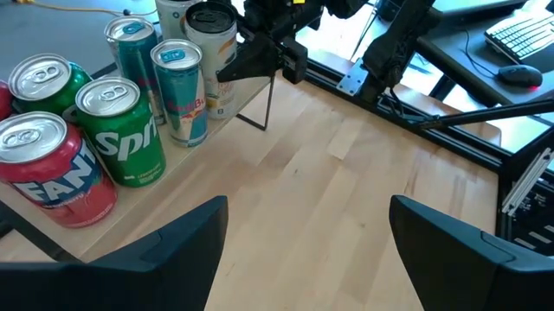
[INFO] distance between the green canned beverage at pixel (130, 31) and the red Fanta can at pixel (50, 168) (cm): 17.6
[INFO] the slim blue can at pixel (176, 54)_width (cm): 5.0
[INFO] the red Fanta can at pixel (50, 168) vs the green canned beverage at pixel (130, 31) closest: red Fanta can
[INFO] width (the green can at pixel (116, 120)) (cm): 6.3
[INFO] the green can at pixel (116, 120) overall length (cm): 12.6
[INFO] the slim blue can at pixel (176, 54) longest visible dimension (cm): 13.7
